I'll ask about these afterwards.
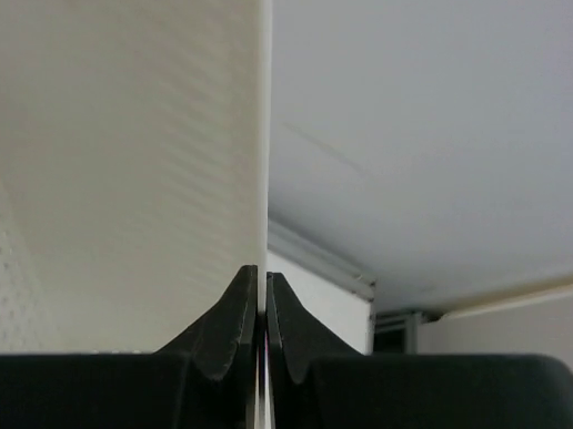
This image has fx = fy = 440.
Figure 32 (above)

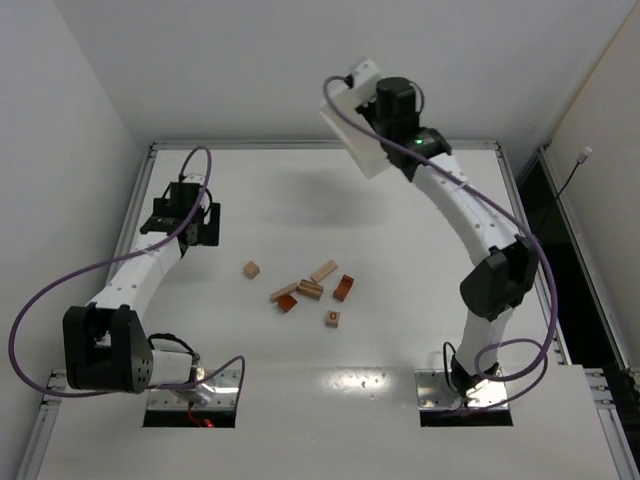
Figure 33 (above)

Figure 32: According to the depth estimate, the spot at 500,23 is 37.1 cm from the camera.
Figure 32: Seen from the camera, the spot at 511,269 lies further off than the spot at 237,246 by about 50.0 cm.
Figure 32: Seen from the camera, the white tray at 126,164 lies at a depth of 18.7 cm.
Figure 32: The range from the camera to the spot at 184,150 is 18.6 cm.
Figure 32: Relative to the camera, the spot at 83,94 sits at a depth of 17.1 cm.
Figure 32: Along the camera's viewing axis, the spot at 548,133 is 46.4 cm out.
